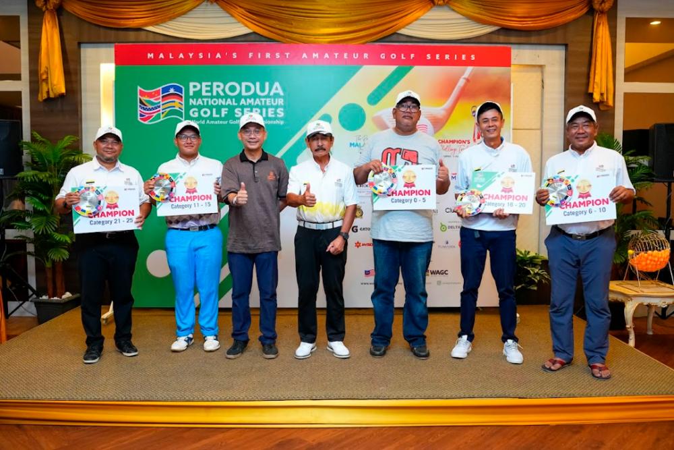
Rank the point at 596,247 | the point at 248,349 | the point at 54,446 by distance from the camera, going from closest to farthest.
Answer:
the point at 54,446 < the point at 596,247 < the point at 248,349

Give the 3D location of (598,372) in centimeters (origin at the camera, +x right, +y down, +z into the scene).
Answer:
(165, 93, 306)

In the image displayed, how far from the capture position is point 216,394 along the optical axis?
2828mm

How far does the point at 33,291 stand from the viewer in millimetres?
4797

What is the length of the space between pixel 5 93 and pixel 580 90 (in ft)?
20.0

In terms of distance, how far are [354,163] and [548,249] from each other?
6.92ft

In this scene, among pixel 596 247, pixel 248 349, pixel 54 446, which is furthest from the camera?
pixel 248 349

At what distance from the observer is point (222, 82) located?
464 cm

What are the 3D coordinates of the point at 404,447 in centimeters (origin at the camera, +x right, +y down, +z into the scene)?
(34, 114, 249)

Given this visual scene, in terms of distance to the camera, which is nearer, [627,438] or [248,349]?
[627,438]

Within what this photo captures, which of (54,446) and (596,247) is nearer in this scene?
(54,446)

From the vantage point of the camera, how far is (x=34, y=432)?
2668 millimetres

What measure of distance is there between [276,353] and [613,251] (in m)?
2.35

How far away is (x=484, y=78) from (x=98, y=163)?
3485mm

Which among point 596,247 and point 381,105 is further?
point 381,105

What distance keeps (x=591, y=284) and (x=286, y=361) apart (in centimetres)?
209

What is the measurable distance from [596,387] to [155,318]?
3717 mm

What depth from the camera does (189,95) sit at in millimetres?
4645

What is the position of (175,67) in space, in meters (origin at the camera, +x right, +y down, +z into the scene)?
(-1.54, -1.49, 4.62)

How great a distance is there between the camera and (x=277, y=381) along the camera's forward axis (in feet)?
9.90

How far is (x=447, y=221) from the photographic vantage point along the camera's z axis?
15.7 ft

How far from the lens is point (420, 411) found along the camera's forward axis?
9.07ft

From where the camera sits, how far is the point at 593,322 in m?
3.12
